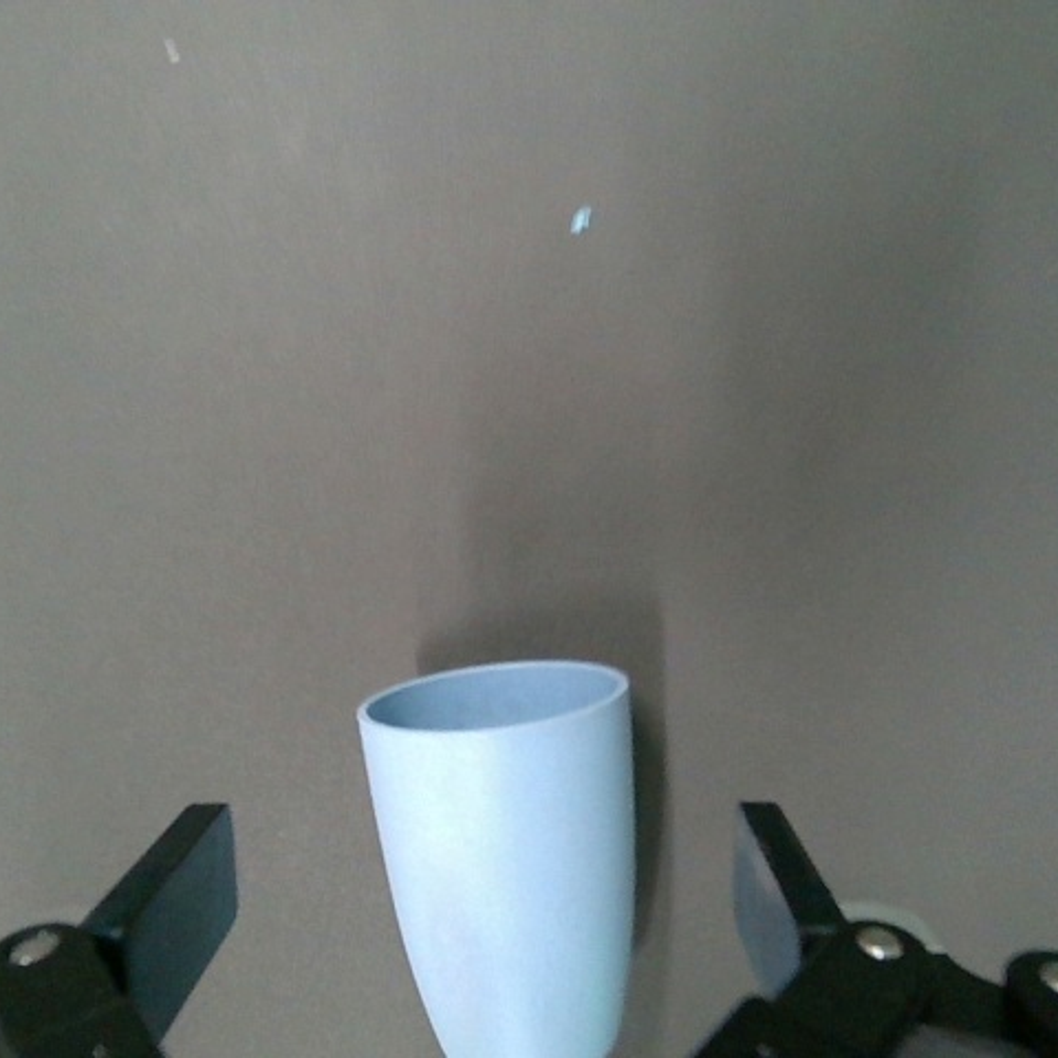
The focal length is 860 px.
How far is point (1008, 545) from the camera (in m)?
0.288
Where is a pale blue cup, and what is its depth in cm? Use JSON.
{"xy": [497, 761], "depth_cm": 21.8}
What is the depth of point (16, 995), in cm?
9.6
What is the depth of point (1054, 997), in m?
0.093
